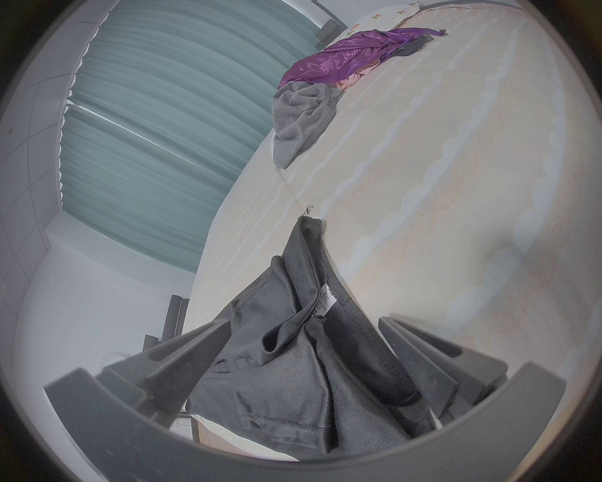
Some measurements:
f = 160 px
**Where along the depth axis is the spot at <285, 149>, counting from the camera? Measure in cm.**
32.3 centimeters.

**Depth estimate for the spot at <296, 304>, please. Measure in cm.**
14.6 centimeters.

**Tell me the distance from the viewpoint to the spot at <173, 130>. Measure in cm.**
105.1 centimeters.

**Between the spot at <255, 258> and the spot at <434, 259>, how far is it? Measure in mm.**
255 millimeters.

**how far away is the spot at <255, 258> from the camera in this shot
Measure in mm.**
279 millimeters.

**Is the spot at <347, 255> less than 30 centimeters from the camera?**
Yes.

